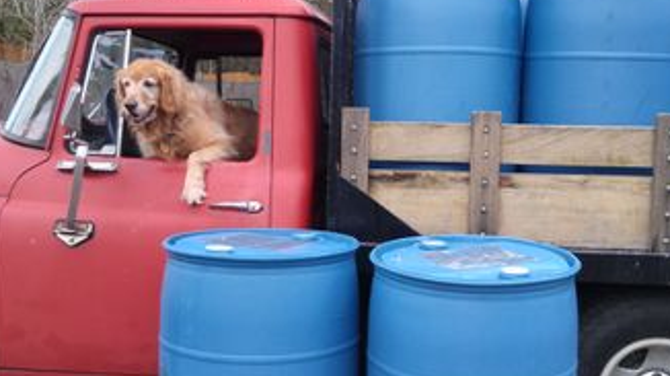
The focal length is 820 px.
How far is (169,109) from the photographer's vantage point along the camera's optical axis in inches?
132

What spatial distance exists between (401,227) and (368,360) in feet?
2.02

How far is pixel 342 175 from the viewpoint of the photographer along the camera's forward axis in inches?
122

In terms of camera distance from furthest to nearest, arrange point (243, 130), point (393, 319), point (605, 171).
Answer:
point (243, 130)
point (605, 171)
point (393, 319)

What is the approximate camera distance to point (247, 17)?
3327 mm

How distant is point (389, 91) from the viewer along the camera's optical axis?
3203 mm

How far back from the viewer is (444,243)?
283 centimetres

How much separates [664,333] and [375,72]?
1.51m

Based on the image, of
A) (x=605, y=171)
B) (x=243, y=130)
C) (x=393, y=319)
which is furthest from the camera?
(x=243, y=130)

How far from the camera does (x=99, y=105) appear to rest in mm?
3419

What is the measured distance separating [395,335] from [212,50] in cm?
214

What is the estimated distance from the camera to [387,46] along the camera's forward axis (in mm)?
3197

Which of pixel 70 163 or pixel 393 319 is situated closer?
pixel 393 319

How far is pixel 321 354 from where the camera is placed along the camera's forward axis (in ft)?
8.61

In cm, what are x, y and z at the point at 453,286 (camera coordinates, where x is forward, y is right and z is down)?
(240, 35, 29)

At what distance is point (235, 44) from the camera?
4.02m

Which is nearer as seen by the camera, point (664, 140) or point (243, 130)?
point (664, 140)

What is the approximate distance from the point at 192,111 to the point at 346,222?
33.4 inches

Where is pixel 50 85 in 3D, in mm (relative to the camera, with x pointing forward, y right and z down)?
(3442, -1198, -432)

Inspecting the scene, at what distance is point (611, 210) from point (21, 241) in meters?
2.31

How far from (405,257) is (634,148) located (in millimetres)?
983

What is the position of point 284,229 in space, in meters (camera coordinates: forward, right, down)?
(3.08, -0.19, 0.16)
